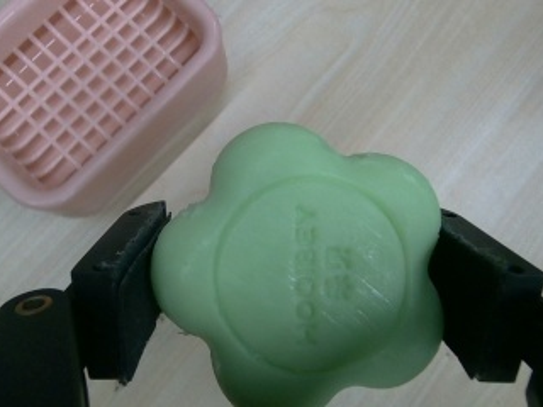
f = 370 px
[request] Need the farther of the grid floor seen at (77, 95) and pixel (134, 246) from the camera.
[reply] grid floor seen at (77, 95)
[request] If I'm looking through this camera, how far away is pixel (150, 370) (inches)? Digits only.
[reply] 7.1
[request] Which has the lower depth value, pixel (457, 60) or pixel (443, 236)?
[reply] pixel (443, 236)
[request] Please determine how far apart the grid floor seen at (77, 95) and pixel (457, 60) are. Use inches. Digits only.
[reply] 8.0
